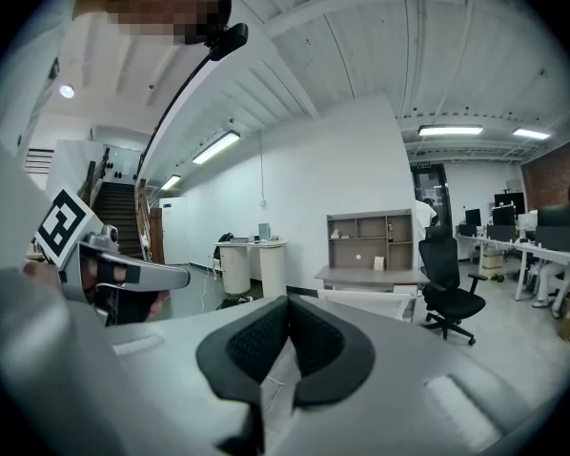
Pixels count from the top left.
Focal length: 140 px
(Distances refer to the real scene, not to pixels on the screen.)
Q: How long would a straight line from the spot at pixel x=174, y=224 to the spot at pixel x=300, y=127 be? No need to be exact.
A: Approx. 412 centimetres.
Q: For the spot at pixel x=174, y=224 and the spot at pixel x=260, y=207, how much farther from the camera is the first? No need to be exact.
A: Approx. 138 centimetres.
Q: So is the spot at pixel x=200, y=256 further from the camera than 800 centimetres, would you say? Yes or no?
A: No.
Q: What distance separates the spot at pixel x=260, y=207 from the spot at pixel x=200, y=256? No need to be exact.
A: Approx. 226 centimetres.
Q: Please report the distance between the lens and the spot at pixel x=300, y=127. No need to be exact.
A: Approx. 186 centimetres.
Q: Which one is more distant from the lens: the spot at pixel x=261, y=138 or the spot at pixel x=387, y=261?
A: The spot at pixel x=261, y=138.
Q: How far does the spot at pixel x=261, y=138 sit from the spot at pixel x=330, y=140? No need to be exact.
A: Approx. 123 centimetres.
Q: Depth to the spot at pixel x=330, y=140, please. No need to be exact.
A: Approx. 165 centimetres.
